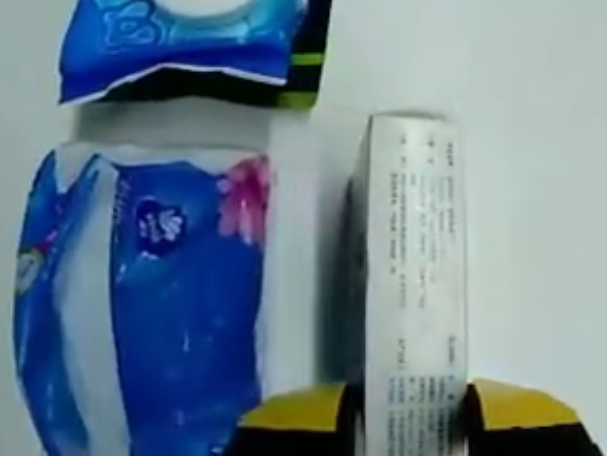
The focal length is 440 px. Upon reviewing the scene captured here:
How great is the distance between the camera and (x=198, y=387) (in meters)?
0.12

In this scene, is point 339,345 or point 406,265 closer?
point 406,265

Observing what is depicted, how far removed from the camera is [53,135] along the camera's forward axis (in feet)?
0.63

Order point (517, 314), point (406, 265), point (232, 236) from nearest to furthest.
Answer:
1. point (406, 265)
2. point (232, 236)
3. point (517, 314)

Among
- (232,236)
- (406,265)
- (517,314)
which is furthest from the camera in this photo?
(517,314)

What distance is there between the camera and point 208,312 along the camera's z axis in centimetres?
12.4

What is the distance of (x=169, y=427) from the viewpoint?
0.363 feet

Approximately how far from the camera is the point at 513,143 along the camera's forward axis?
0.18m

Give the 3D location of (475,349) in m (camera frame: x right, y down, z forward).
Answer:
(0.068, 0.051, 0.166)

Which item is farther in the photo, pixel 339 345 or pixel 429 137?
pixel 339 345

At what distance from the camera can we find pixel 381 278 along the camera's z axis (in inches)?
4.41

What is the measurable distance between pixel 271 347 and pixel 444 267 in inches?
3.37

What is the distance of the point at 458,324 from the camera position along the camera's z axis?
0.11 m

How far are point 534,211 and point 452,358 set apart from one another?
100 mm

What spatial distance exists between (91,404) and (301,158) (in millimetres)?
125

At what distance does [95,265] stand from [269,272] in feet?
0.24

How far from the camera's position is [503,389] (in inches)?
3.88

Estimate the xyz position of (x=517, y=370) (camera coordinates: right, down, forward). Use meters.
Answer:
(0.086, 0.062, 0.163)

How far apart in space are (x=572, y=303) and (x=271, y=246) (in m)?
0.13

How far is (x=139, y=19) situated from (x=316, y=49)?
79 millimetres

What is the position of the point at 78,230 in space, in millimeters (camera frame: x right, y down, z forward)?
(-72, 2, 128)

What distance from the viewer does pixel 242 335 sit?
0.13m
